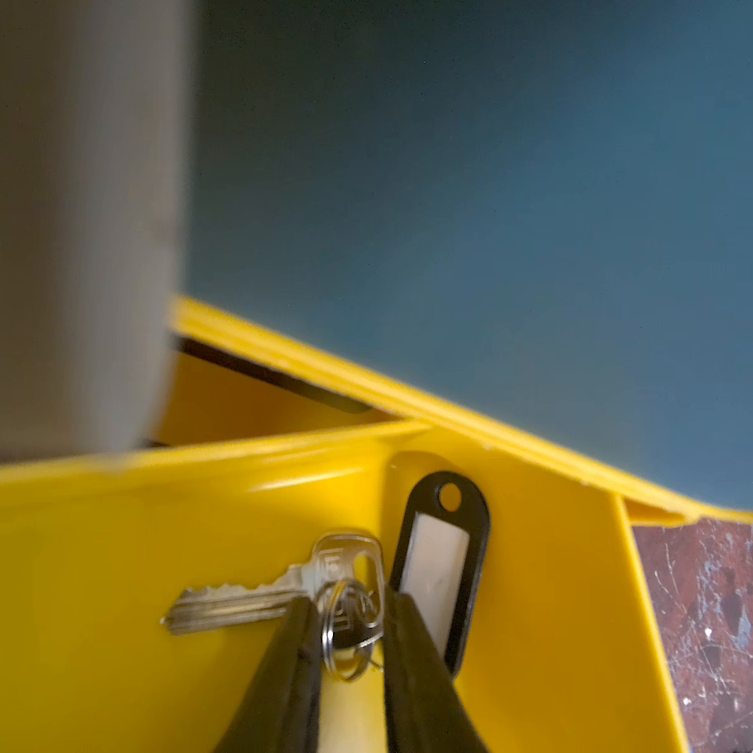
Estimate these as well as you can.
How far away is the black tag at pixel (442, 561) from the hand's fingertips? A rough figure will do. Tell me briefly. Around 27 millimetres, I'd say.
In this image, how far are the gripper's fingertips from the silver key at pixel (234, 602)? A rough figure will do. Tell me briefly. Around 27 millimetres to the silver key at pixel (234, 602).
